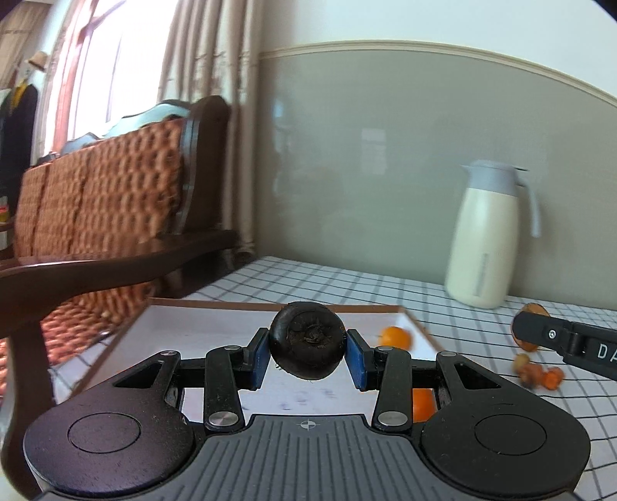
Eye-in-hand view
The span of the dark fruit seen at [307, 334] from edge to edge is 38mm.
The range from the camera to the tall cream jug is 439mm.
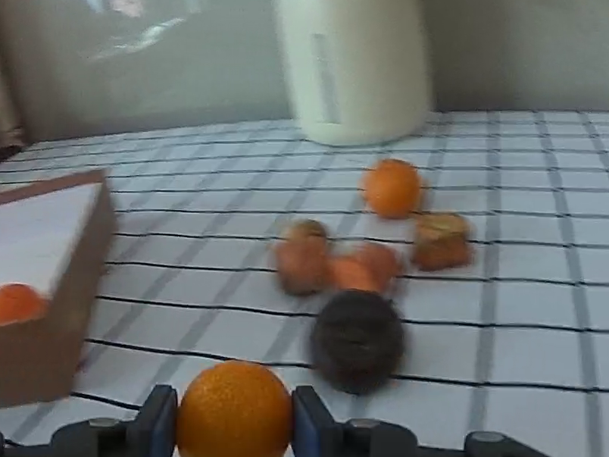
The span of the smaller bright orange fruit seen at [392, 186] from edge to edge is 39mm.
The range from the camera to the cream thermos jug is 424mm.
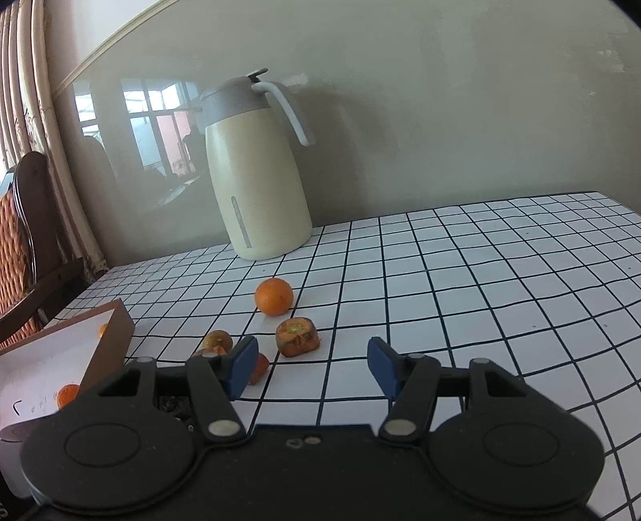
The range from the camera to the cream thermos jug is 381mm.
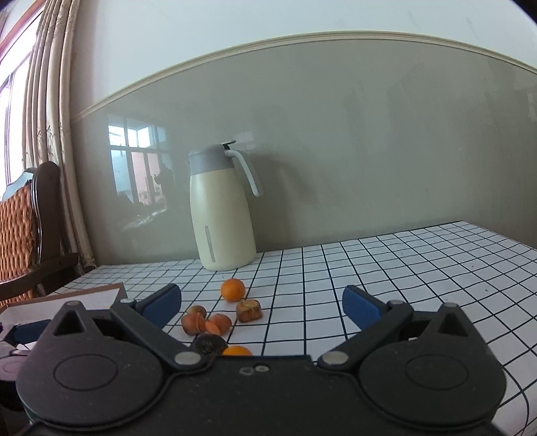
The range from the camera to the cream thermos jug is 510mm.
